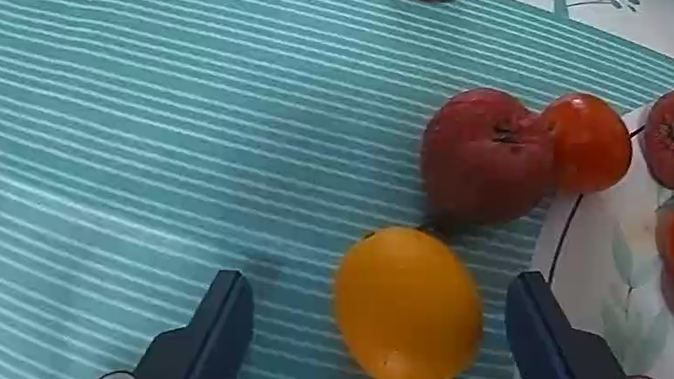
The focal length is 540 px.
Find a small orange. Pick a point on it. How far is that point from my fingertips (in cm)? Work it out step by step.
Where the fingertips would meet: at (371, 287), depth ≈ 13.1 cm
Small orange: at (407, 306), depth ≈ 10.4 cm
Forward = object depth − fingertip depth = 10.4 − 13.1 = -2.7 cm
Right of the fingertips ≈ 0.7 cm
Down from the fingertips ≈ -0.3 cm
Total distance = √(forward² + right² + down²) = √((-2.7)² + 0.7² + (-0.3)²) = 2.8 cm
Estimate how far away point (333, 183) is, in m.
0.143
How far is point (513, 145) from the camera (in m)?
0.126
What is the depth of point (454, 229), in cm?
14.3
